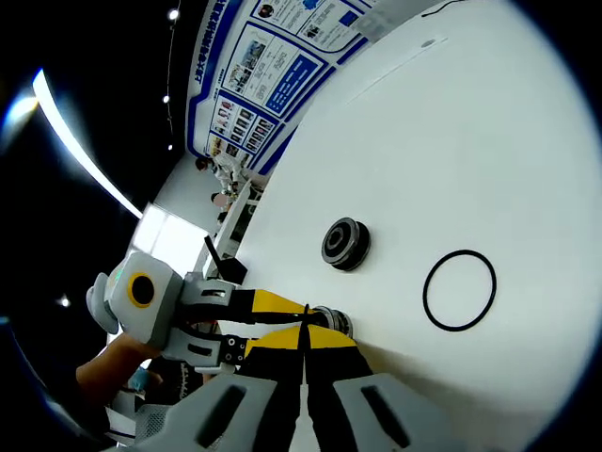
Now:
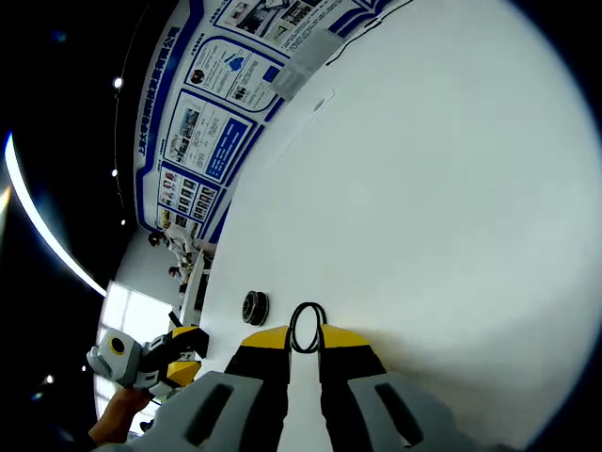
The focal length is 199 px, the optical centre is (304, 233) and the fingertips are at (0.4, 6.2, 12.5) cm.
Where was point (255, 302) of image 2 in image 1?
[355, 235]
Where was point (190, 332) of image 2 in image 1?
[223, 262]
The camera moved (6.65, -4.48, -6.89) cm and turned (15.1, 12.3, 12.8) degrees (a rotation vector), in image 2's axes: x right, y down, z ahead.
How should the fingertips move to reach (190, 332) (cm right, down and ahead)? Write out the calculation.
In image 1: (223, 262)
Lens distortion: too large to triangulate
Depth: about 20.0 cm
Right of the camera: about -14.6 cm
Down from the camera: about 12.7 cm
Offset = (right, down, depth) - fingertips = (-14.6, 12.7, 20.0) - (0.4, 6.2, 12.5) = (-15.0, 6.5, 7.5) cm
Between the fingers? no
